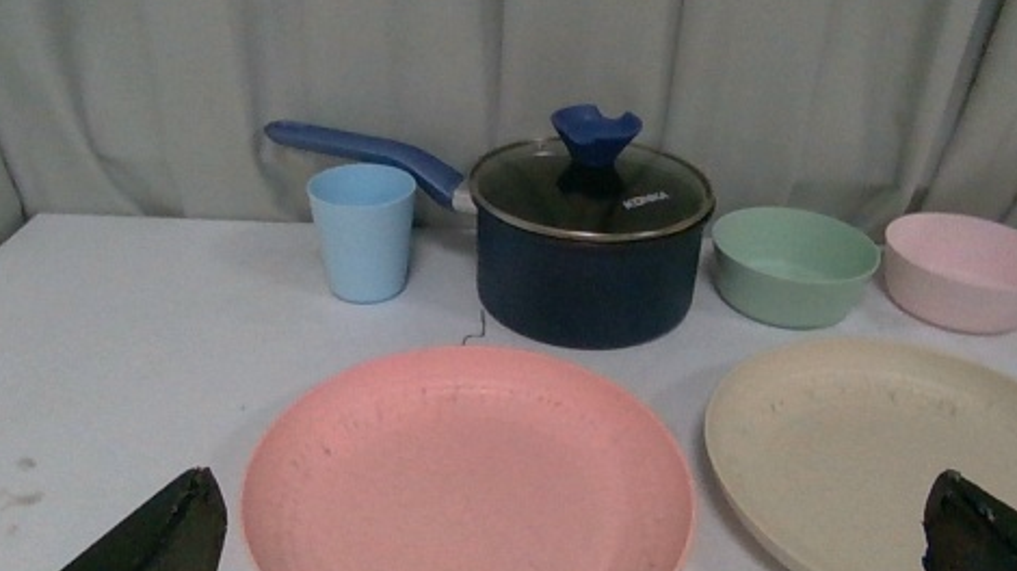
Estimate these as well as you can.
Question: When resizing the outline of the pink plate near (466, 511) to match the green bowl near (821, 262), would a scale factor above 1 be an error?
Answer: Yes.

Question: If I'm setting the green bowl near (821, 262) down, will it need less room than the pink plate near (466, 511)?
Answer: Yes.

